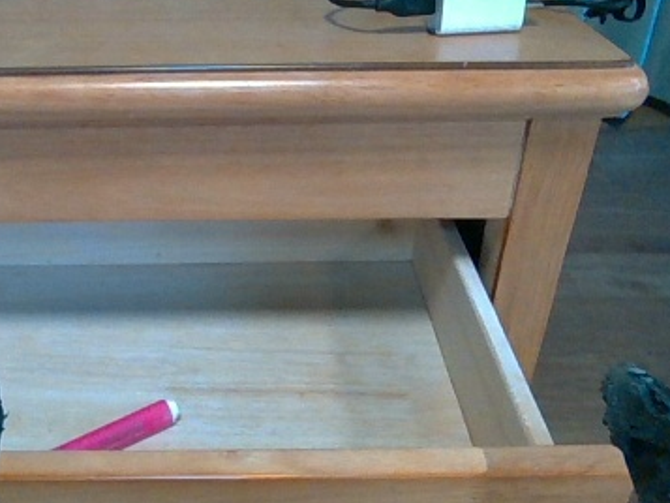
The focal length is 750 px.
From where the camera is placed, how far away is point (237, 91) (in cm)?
36.5

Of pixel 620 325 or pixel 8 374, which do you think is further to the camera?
pixel 620 325

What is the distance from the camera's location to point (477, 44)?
0.412 meters

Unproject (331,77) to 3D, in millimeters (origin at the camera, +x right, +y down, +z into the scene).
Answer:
(-2, -86, 372)

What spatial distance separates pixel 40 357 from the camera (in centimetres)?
46.6

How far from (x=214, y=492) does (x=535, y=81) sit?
251mm

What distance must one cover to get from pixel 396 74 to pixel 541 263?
157 mm

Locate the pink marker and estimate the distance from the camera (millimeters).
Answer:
(117, 426), 411 millimeters

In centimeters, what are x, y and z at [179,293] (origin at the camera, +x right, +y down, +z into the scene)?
(-11.2, 3.0, 53.1)

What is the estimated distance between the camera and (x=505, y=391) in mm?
389

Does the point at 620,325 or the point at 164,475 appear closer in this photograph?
the point at 164,475

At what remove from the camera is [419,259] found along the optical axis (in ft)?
1.822

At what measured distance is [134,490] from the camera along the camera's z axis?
0.274 metres

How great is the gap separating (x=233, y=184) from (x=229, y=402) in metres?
0.136

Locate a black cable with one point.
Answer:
[406, 2]

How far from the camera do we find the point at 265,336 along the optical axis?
501mm

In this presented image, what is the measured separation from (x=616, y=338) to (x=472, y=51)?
776 mm

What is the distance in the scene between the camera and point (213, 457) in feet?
0.922
